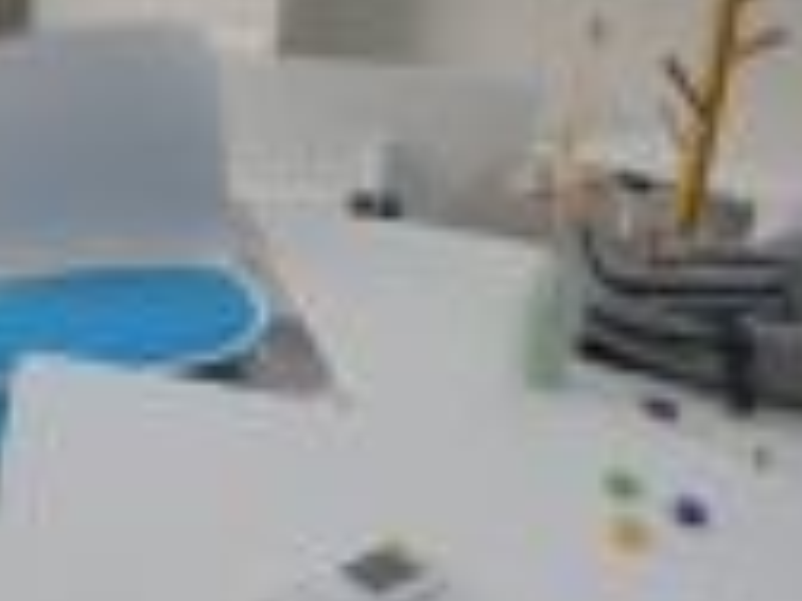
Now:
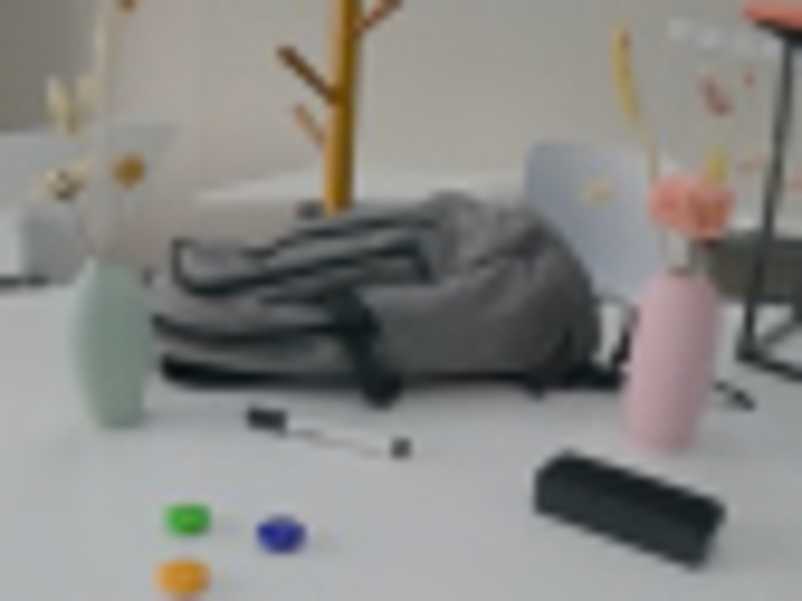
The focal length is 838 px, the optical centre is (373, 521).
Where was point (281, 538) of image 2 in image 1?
[690, 515]
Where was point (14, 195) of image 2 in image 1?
[379, 122]
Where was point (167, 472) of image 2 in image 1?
[588, 437]
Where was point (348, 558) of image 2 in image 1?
[739, 544]
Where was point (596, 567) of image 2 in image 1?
out of view
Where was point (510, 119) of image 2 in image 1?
out of view
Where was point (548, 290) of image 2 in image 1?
out of view
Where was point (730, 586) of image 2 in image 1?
out of view
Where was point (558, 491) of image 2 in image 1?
out of view
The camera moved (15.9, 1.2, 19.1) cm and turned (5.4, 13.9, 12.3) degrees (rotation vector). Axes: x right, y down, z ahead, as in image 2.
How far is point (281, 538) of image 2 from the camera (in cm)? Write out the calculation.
In image 1: (690, 515)
Lens distortion: too large to triangulate
Depth ≈ 53.5 cm
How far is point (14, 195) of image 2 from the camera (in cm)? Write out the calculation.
In image 1: (379, 122)
Lens distortion: too large to triangulate
Depth ≈ 146.4 cm
